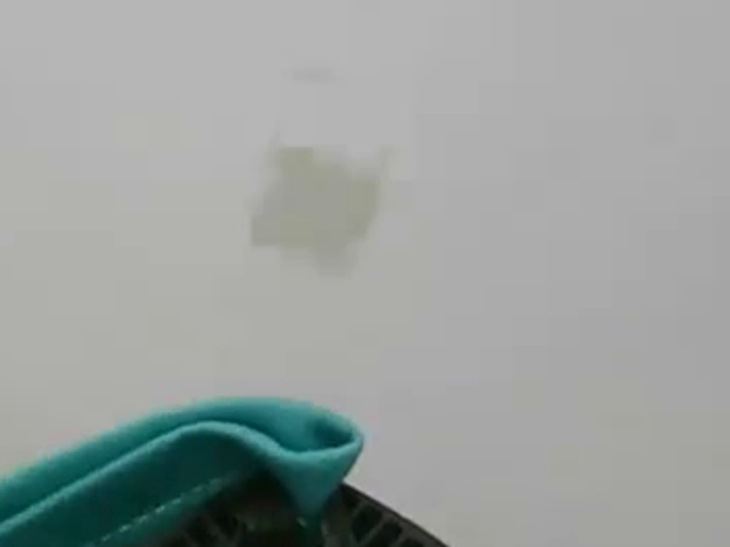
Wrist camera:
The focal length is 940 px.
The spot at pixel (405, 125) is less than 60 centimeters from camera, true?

Yes

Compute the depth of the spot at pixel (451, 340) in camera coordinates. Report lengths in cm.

39.3

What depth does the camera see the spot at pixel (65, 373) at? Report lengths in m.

0.405

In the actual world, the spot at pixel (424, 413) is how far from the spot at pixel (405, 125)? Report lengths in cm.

12.1

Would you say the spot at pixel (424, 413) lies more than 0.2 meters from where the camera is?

Yes

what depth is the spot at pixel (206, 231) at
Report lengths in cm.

40.2

